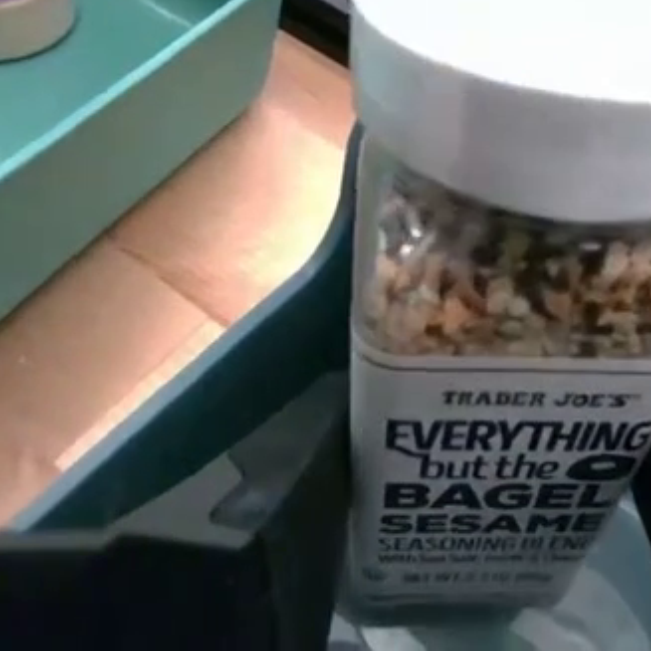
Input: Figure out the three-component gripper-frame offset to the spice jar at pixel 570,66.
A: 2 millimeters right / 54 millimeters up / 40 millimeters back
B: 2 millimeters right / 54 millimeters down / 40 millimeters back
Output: A: 2 millimeters right / 54 millimeters up / 40 millimeters back
